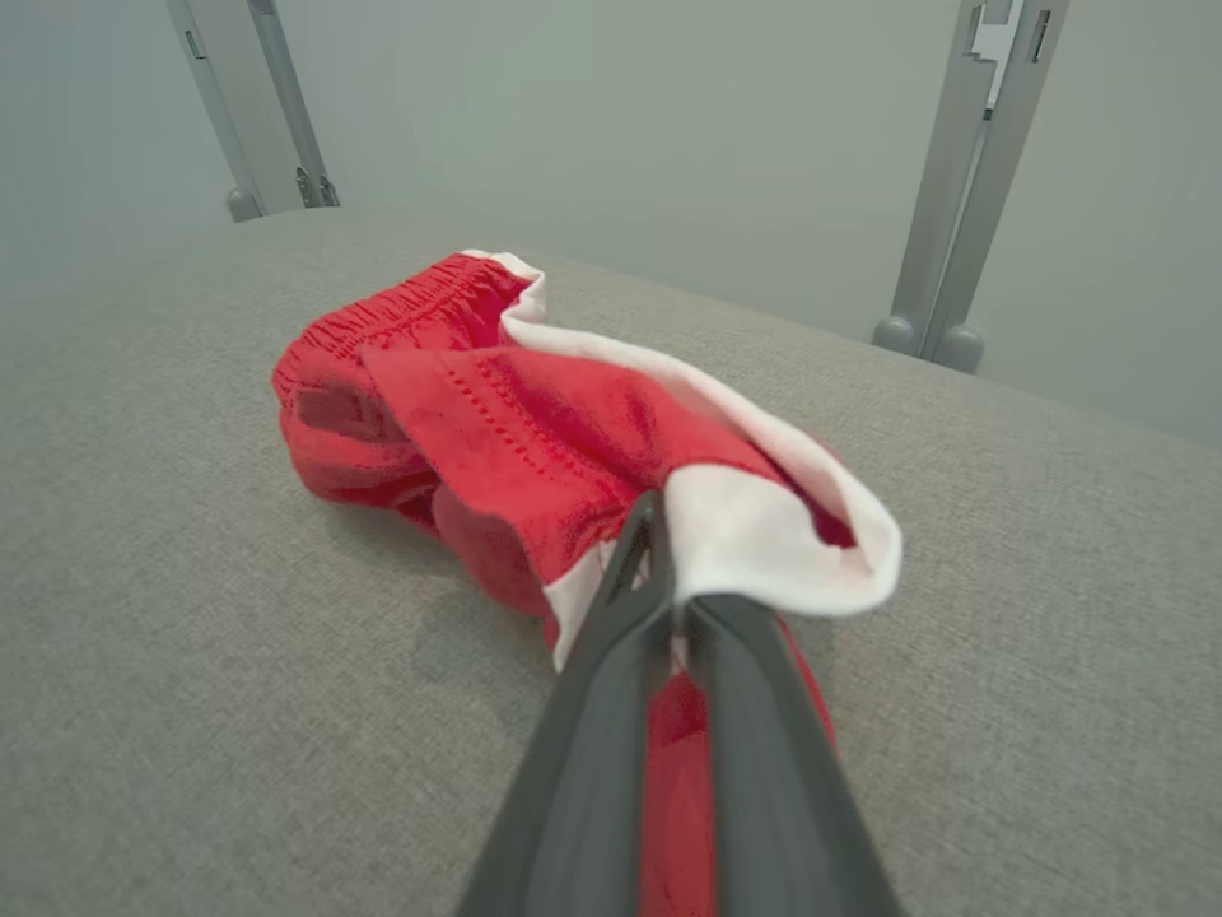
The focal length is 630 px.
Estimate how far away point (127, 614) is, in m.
0.21
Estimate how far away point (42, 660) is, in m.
0.20
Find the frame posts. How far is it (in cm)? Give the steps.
Location: (961, 191)
Opposite edges: (926, 161), (1009, 184)
Size in pixels = sqrt((1009 - 926)^2 + (184 - 161)^2) = 86 px
Physical size ≈ 7.3 cm
Distance from the camera = focal length * physical size / size in pixels = 630 * 7.3 / 86 = 53.5 cm
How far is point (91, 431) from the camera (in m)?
0.28
